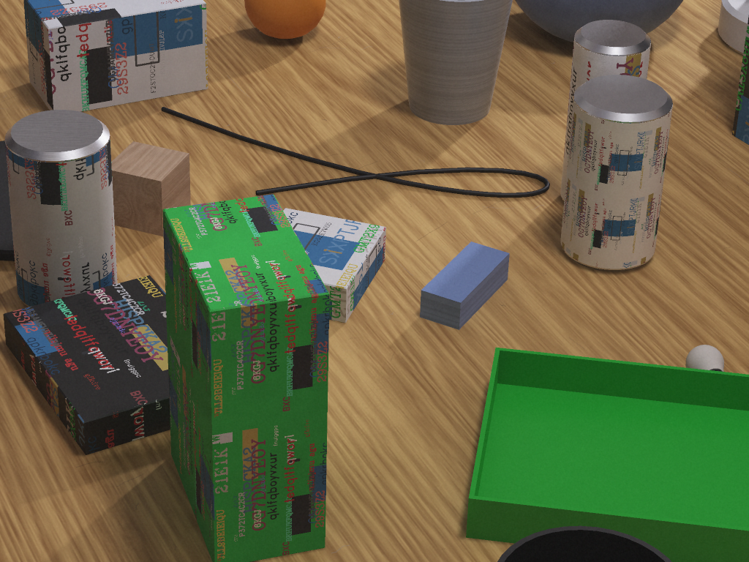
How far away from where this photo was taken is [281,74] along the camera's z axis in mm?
1591

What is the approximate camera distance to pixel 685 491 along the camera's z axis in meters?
1.135

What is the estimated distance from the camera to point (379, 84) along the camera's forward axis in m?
1.580

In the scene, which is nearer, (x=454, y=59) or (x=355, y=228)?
(x=355, y=228)

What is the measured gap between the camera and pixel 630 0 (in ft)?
5.196

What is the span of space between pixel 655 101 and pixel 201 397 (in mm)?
422

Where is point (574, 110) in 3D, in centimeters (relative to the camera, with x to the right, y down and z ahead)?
(13.4, -11.4, 130.5)

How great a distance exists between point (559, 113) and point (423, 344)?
35.1 centimetres

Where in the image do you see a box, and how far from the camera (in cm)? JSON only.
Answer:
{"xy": [247, 377], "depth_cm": 101.0}

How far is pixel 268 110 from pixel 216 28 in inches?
6.27

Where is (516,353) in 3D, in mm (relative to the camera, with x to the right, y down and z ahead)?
(88, 45, 1209)

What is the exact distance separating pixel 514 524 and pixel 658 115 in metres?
0.332

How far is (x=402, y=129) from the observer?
1.516 m

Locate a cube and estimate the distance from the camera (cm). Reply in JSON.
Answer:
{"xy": [148, 186], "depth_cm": 135.1}

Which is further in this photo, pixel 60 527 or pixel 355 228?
pixel 355 228

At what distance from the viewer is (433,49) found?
148.4cm

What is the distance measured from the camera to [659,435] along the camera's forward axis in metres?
1.181

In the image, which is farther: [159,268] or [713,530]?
[159,268]

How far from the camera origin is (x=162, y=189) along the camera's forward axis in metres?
1.349
